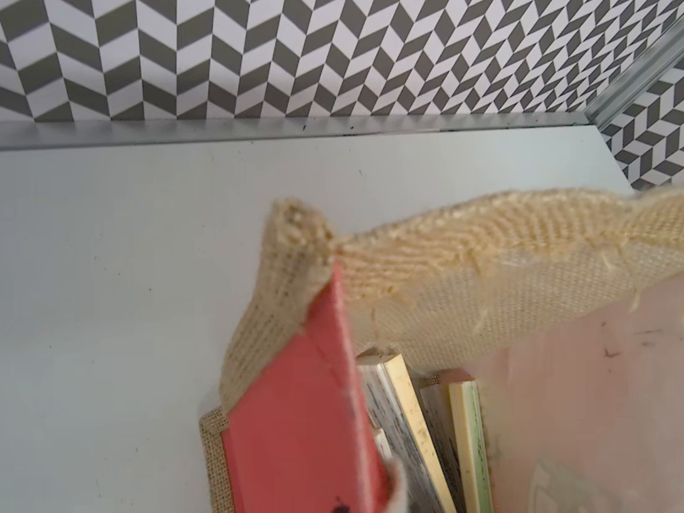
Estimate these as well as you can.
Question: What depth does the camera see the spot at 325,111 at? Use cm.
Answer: Its depth is about 42.7 cm.

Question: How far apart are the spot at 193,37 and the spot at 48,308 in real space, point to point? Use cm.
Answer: approx 20.2 cm

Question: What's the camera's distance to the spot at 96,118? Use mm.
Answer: About 328 mm from the camera.

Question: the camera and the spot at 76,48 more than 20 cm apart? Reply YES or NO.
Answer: YES

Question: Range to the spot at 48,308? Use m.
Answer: Estimated at 0.281 m.

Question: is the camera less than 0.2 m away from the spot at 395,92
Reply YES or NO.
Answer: NO

